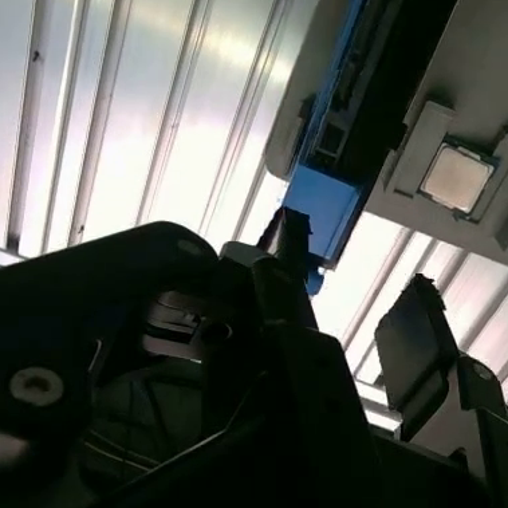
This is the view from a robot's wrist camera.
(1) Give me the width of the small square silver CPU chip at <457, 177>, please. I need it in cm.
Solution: About 3.2 cm, judging by the image.
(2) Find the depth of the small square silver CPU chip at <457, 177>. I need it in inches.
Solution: Roughly 12.0 in from the viewpoint.
